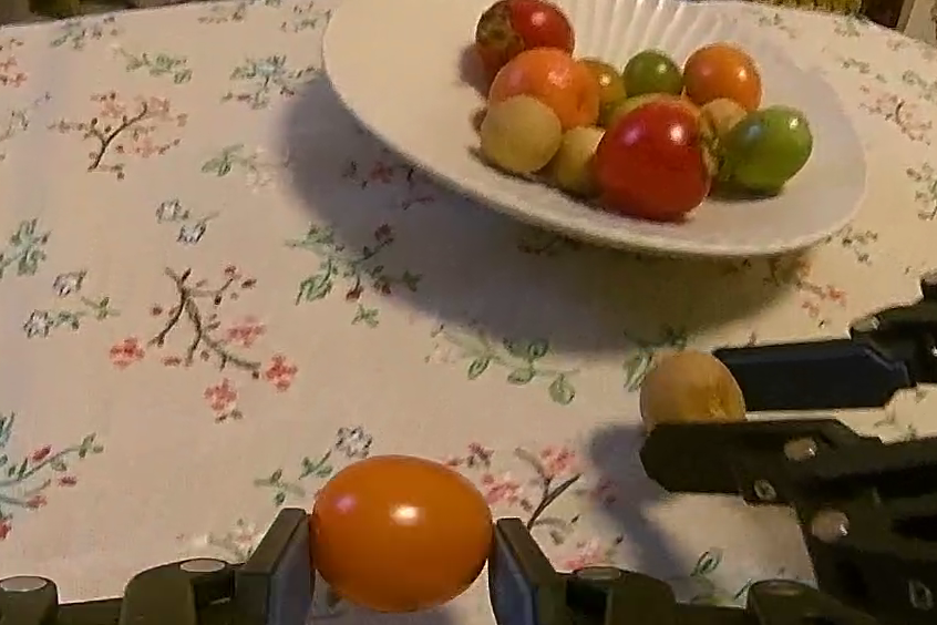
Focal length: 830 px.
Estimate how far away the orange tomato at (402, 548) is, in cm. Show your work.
Actual span ≈ 2.7 cm
Edge pixels: (402, 458), (402, 612)
Span in pixels = 612 - 458 = 154 px
Distance = focal length · actual span / span in pixels = 830 · 2.7 / 154 = 14.6 cm
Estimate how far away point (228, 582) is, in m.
0.11
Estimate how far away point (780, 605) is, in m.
0.08
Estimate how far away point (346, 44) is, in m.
0.29
